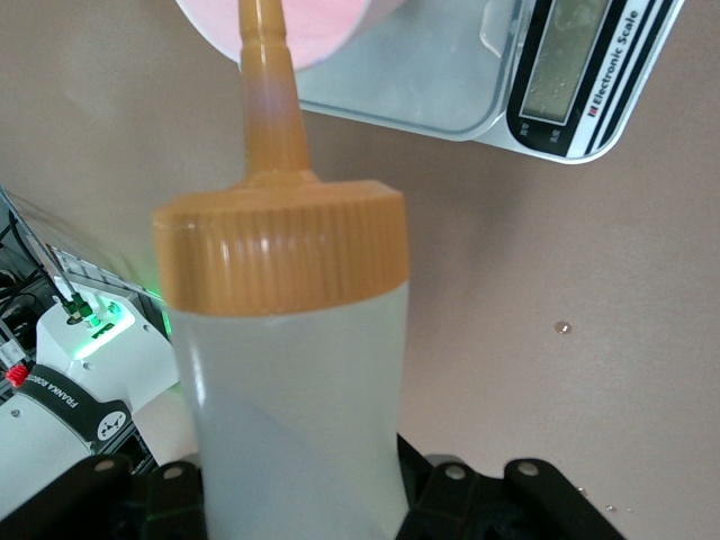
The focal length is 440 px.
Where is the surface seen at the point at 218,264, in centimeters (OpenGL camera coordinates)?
(-2.7, 0.1, -8.1)

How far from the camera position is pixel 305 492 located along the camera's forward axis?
9.4 cm

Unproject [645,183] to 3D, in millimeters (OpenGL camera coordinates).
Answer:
(143, 45, -219)

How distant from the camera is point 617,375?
294mm

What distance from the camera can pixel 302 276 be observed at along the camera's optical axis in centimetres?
8.3

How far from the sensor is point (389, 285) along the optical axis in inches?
3.59

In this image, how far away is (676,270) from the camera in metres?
0.237

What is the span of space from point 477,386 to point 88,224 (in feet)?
1.544

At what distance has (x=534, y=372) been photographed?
1.072 ft

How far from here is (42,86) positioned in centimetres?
39.5

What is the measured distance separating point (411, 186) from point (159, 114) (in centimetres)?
21.8

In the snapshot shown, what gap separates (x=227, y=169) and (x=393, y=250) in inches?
11.53

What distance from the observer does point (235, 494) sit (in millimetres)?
95

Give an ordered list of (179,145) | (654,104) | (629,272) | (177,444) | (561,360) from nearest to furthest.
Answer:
(654,104) → (629,272) → (561,360) → (179,145) → (177,444)

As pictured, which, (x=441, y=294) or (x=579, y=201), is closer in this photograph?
(x=579, y=201)

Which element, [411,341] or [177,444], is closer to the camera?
[411,341]

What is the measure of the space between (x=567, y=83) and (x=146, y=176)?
1.185 feet

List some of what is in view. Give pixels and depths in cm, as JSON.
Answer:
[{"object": "pink cup", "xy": [305, 25], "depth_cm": 12.7}, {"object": "scale", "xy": [495, 84], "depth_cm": 19.2}, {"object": "sauce", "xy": [295, 372], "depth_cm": 8.9}]
